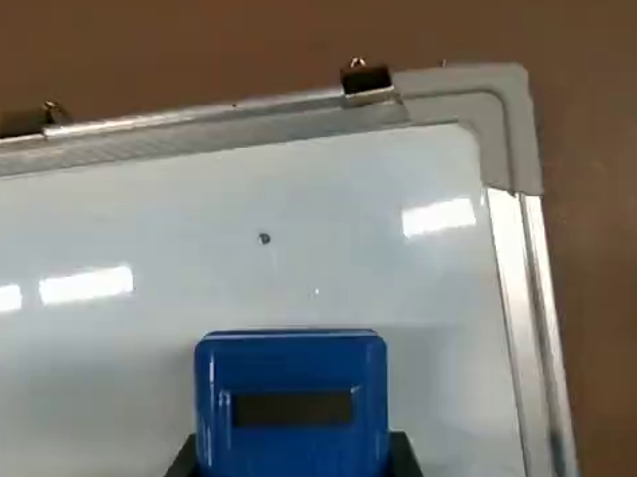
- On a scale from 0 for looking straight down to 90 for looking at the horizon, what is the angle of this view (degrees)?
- 7°
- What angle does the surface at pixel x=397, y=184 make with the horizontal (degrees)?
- 1°
